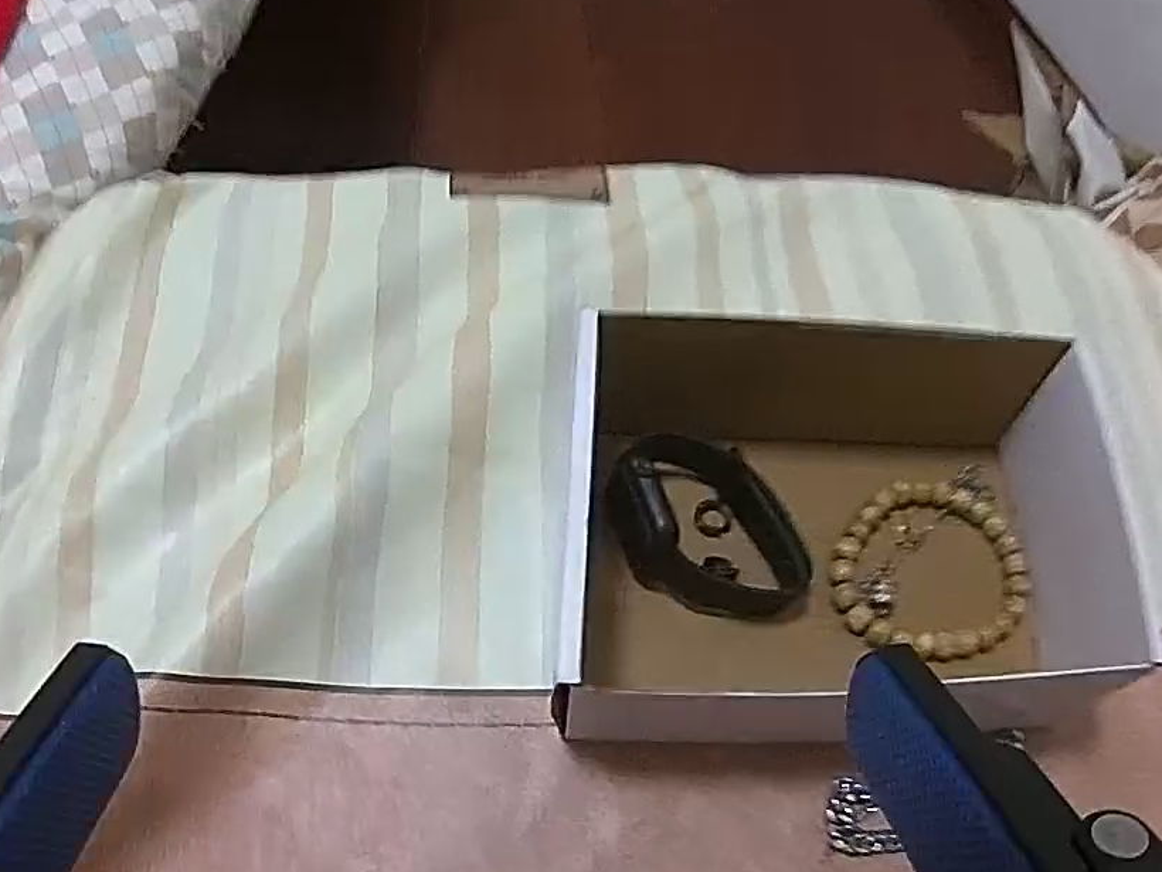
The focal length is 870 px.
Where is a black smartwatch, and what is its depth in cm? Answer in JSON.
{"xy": [642, 519], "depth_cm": 27.3}
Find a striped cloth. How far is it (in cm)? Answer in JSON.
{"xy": [265, 428], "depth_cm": 32.8}
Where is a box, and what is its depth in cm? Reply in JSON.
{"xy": [839, 410], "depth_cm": 29.7}
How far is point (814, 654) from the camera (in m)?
0.270
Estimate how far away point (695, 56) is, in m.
1.194
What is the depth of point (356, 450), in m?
0.310
